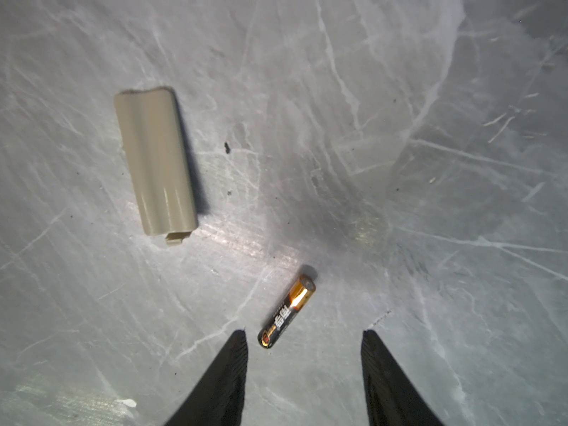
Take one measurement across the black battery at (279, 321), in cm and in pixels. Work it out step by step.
Real size ≈ 4.4 cm
Opposite edges: (262, 346), (310, 278)
Apparent size = sqrt((310 - 262)^2 + (346 - 278)^2) = 83 px
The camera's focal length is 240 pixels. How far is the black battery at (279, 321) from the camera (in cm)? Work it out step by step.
Distance from the camera = focal length * real size / apparent size = 240 * 4.4 / 83 = 12.7 cm
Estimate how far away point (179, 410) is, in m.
0.061
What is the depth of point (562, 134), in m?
0.105
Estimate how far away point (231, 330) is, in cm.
13.7
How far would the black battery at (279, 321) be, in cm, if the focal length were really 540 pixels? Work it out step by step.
Distance from the camera = focal length * real size / apparent size = 540 * 4.4 / 83 = 28.6 cm
